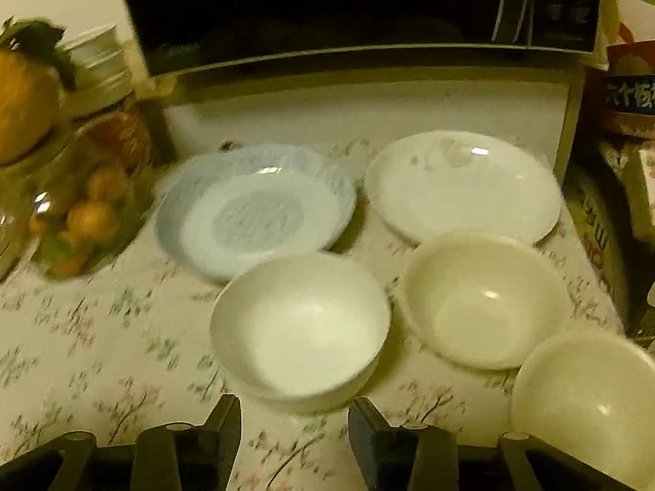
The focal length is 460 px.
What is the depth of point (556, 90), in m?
0.414
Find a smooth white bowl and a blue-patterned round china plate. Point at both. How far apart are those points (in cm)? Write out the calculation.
Smooth white bowl: pixel (592, 395), depth ≈ 24.6 cm
Blue-patterned round china plate: pixel (238, 209), depth ≈ 42.0 cm
Offset across the image ≈ 28.1 cm
Depth offset = 42.0 − 24.6 = 17.4 cm
Total distance = √(offset across the image² + depth offset²) = √(28.1² + 17.4²) = 33.1 cm
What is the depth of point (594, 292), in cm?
30.0
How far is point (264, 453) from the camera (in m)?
0.271
